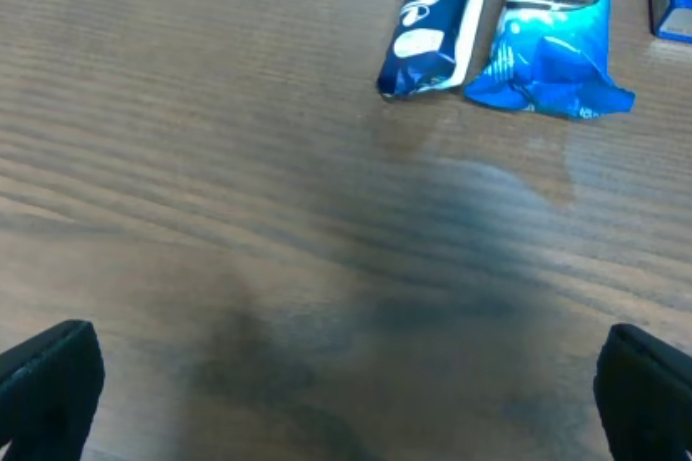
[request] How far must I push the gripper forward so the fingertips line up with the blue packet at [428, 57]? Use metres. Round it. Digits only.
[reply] 0.13
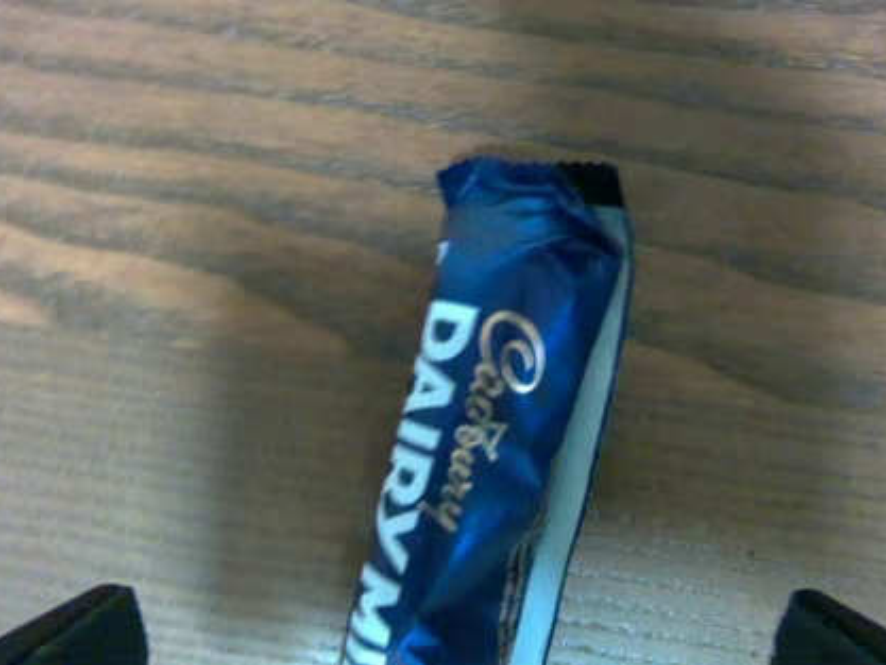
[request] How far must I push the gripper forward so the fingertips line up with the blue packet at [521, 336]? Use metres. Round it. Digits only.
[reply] 0.02
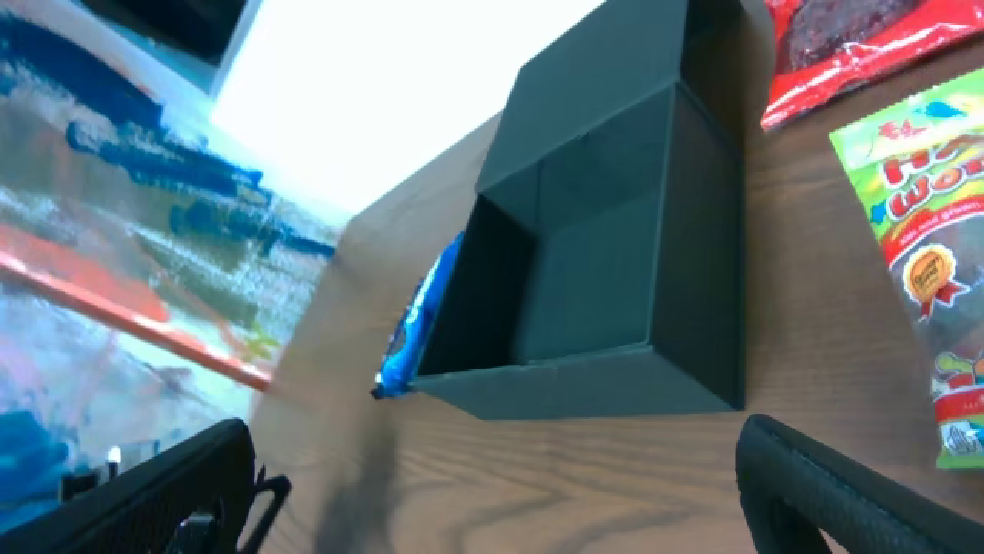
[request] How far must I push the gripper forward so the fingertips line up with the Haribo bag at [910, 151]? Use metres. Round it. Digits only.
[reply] 0.17
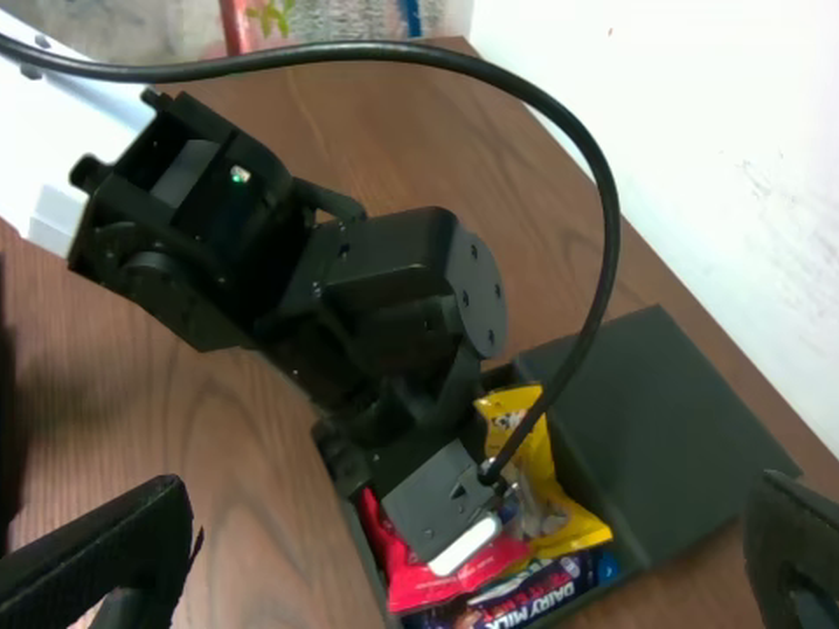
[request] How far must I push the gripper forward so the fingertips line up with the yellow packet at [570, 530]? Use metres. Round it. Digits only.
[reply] 0.26
